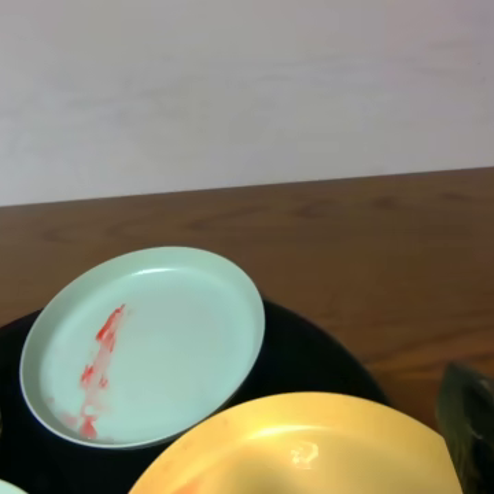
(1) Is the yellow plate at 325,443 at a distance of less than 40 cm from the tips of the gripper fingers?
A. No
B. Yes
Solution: B
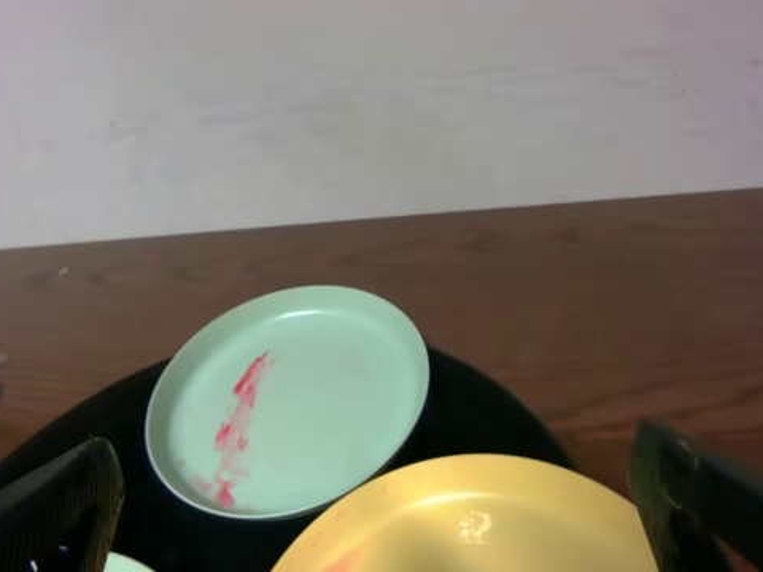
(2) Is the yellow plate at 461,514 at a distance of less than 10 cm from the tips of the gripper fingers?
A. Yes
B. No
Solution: B
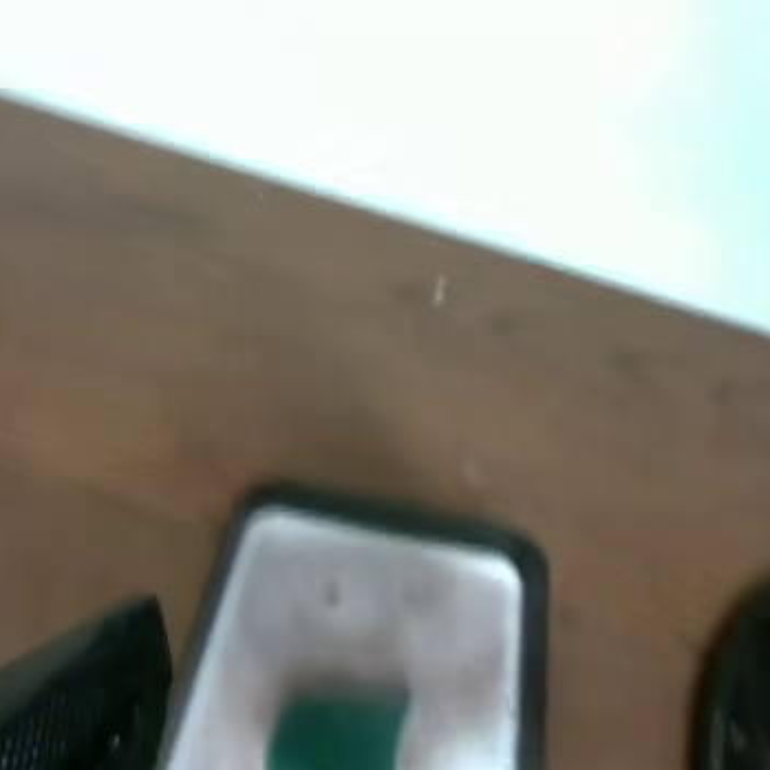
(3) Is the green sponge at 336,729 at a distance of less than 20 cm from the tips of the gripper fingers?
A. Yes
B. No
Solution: B
